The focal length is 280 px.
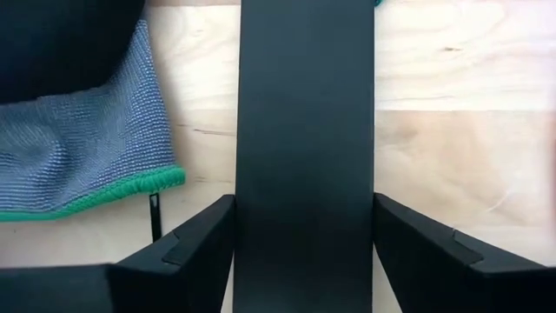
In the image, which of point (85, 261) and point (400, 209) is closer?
point (400, 209)

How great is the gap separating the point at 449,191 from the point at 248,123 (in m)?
0.078

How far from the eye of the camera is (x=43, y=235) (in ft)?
0.376

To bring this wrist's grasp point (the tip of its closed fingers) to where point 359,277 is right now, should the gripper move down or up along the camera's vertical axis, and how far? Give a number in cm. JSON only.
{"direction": "down", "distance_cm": 2.2}

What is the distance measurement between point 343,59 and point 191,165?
0.232ft

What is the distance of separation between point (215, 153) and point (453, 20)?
0.104m

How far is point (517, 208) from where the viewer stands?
101mm

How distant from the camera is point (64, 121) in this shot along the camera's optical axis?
0.099 metres

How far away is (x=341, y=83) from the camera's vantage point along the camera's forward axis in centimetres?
10.3

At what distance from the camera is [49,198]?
9.7cm

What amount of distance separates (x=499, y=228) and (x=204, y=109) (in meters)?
0.119

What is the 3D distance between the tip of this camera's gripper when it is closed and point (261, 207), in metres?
0.019

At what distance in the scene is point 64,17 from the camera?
0.093 metres

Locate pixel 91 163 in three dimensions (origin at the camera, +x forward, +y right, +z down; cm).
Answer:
(9.9, -6.7, 0.1)

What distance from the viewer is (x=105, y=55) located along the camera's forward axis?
0.102m

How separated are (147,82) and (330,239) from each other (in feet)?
0.290

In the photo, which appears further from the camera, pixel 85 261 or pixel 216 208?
pixel 85 261

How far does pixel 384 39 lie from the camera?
0.106m

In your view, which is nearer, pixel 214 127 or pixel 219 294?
pixel 219 294

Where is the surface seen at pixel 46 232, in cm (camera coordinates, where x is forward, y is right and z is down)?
(11.5, -9.6, 3.0)

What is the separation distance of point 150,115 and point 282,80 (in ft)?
0.164

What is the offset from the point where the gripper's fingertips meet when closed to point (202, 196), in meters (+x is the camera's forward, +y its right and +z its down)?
(0.000, -0.040, -0.004)

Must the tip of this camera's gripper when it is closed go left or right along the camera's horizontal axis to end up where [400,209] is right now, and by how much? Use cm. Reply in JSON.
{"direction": "right", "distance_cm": 2.9}

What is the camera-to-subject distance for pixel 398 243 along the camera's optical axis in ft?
0.272

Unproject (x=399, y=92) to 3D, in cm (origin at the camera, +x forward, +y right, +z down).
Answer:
(10.5, 4.5, -2.5)
